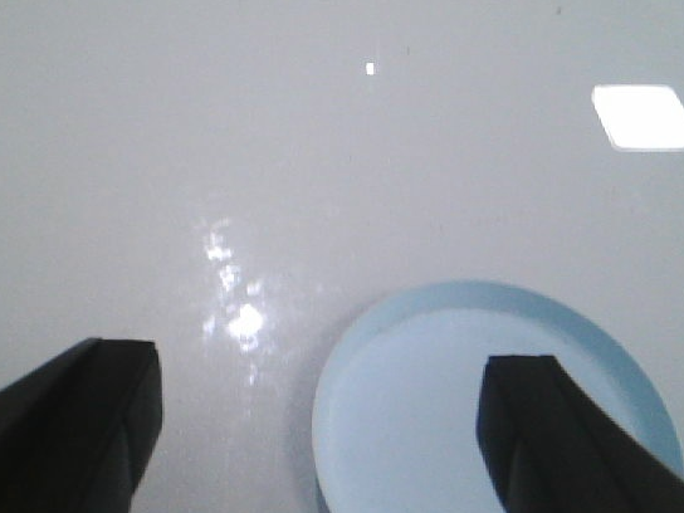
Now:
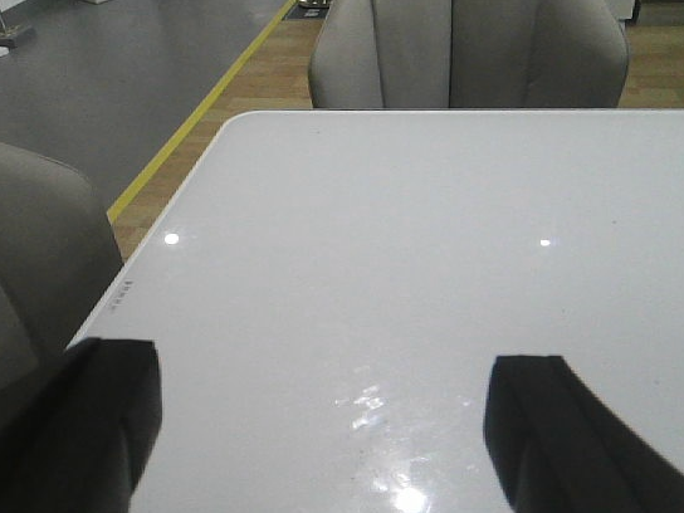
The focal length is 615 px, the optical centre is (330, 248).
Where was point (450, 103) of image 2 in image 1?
out of view
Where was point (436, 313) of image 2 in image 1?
[209, 168]
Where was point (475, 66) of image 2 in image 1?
out of view
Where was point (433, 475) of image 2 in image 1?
[202, 364]
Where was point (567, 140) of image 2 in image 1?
out of view
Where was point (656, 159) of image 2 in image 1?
out of view
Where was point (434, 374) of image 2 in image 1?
[205, 243]
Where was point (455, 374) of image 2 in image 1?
[230, 240]
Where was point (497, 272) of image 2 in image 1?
[280, 111]
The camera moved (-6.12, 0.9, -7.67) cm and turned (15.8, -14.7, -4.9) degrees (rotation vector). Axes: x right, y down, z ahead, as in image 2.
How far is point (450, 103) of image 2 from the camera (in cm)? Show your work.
Match in image 1: out of view, so can't triangulate
Estimated depth ≈ 109.6 cm
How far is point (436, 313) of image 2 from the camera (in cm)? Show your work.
Match in image 1: (209, 168)
Lens distortion: small
Corrected for the turn = (209, 168) rotated by (-15.8, 14.7, 4.9) degrees = (369, 336)
Disparity in x = 369 − 436 = -67 px
Pixels from centre = 369 − 330 = 39 px
Depth = (focal length × move right − pixels from centre × move ahead) ÷ disparity = (615 × (-6.12) − 39 × (-7.67)) ÷ (-67) = (-3763.8 − (-299.13)) ÷ (-67) = -3464.67 ÷ (-67) = 51.7 cm
